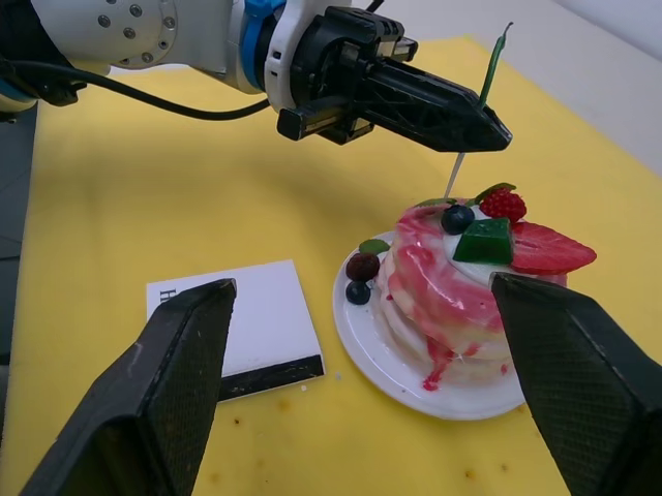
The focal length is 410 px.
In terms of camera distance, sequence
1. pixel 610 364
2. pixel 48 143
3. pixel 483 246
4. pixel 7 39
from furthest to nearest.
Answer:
pixel 48 143, pixel 7 39, pixel 483 246, pixel 610 364

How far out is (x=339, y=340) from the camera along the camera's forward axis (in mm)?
220

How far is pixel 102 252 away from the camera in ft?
0.79

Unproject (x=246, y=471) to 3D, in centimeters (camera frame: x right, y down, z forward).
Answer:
(-3.6, 9.6, 17.2)

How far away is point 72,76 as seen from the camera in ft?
0.74

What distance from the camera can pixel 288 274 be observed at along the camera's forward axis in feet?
0.79

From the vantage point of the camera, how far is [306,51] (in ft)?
0.62

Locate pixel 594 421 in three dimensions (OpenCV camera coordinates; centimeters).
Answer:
(4.3, 2.8, 6.5)

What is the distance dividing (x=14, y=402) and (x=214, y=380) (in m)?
0.16

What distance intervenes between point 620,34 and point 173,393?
2.849 feet

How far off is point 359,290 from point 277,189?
0.375 ft

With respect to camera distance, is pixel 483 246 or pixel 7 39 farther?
pixel 7 39

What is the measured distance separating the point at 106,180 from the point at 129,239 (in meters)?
0.06

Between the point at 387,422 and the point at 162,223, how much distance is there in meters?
0.18

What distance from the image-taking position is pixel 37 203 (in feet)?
0.86

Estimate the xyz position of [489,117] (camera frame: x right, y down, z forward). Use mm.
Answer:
(73, -60, 181)

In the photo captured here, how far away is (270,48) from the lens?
19.1 cm

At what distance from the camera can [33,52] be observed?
0.21 meters

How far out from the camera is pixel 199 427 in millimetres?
75

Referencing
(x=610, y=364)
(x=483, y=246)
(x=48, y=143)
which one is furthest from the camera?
(x=48, y=143)

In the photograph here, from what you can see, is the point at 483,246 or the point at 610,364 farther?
the point at 483,246

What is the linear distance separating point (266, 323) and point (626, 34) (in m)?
0.78

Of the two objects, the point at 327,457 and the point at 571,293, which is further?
the point at 327,457
